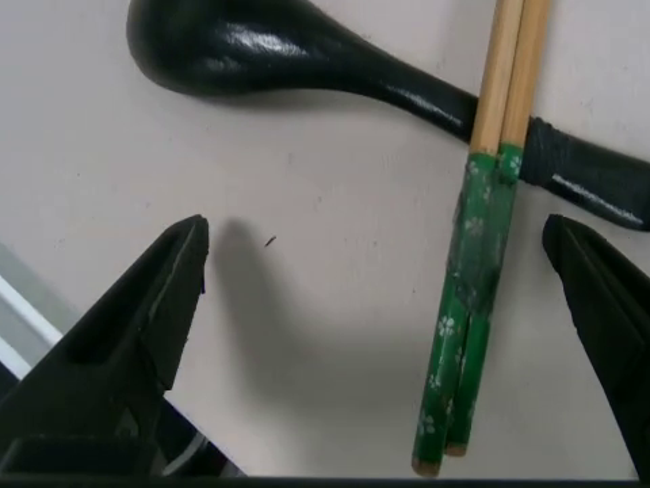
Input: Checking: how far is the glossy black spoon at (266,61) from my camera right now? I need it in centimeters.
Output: 13.1
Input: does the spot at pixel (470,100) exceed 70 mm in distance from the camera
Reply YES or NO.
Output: YES
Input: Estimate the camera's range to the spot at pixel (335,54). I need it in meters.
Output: 0.131
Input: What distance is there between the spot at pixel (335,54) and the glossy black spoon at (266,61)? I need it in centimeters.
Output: 2.0
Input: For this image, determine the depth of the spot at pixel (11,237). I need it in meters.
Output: 0.157
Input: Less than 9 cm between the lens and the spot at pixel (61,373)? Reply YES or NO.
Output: YES
